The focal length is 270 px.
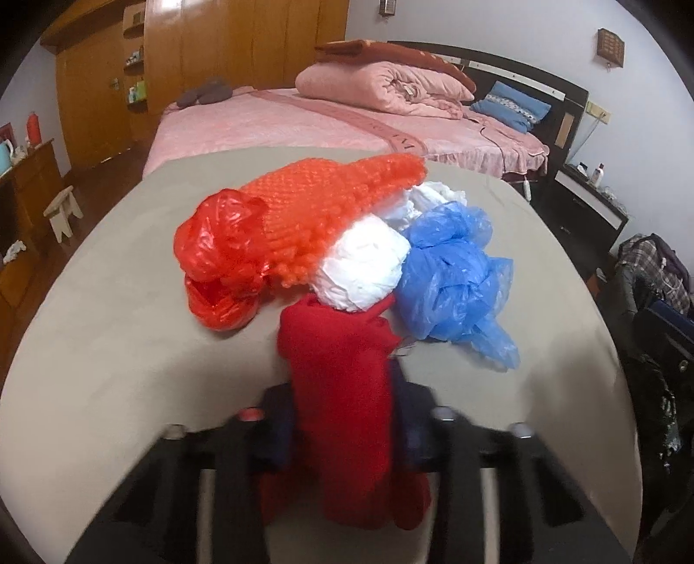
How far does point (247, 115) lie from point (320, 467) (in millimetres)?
1013

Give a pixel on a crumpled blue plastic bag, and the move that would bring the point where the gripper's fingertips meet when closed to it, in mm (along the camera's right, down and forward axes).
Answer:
(450, 286), offset (54, -39, 1)

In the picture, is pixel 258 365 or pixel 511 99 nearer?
pixel 258 365

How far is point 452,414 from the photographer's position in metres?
0.075

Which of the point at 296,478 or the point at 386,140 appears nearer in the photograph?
the point at 296,478

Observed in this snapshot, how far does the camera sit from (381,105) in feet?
2.618

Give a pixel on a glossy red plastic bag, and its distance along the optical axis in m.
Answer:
(216, 256), 0.097 m

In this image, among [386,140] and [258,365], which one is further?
[386,140]

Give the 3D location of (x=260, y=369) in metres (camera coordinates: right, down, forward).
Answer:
(-0.043, 0.037, 0.124)

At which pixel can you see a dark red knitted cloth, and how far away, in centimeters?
(342, 382), 9.5 centimeters

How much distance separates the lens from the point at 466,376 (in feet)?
0.426

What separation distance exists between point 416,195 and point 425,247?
0.122ft

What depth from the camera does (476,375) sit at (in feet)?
0.429

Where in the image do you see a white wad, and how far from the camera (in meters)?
(364,269), 0.131 meters

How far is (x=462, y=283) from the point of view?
13.1 centimetres

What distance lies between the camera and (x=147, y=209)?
214mm

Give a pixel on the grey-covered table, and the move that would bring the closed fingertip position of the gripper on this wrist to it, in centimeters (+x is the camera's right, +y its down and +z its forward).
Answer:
(130, 325), offset (-13.9, -1.5, -0.2)

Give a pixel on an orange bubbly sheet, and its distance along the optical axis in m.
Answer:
[329,195], 0.131 m

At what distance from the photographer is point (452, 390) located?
0.124 metres

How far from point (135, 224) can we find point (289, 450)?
26.2cm

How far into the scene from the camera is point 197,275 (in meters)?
0.100

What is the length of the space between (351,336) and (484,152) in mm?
1018

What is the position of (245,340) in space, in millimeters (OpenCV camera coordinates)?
(-54, 24, 134)
